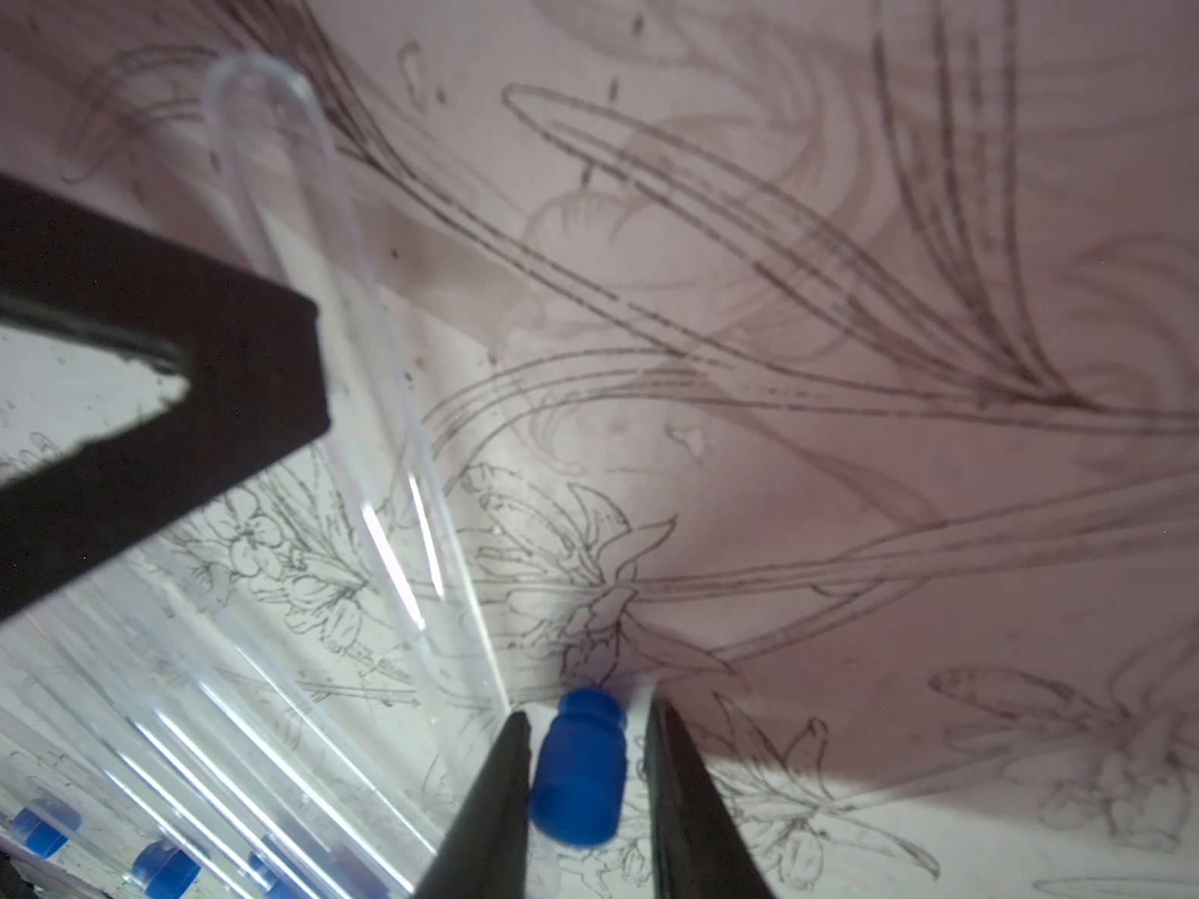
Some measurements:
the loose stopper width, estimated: 0.014 m
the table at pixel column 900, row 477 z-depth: 0.064 m
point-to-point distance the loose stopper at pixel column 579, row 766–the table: 0.061 m
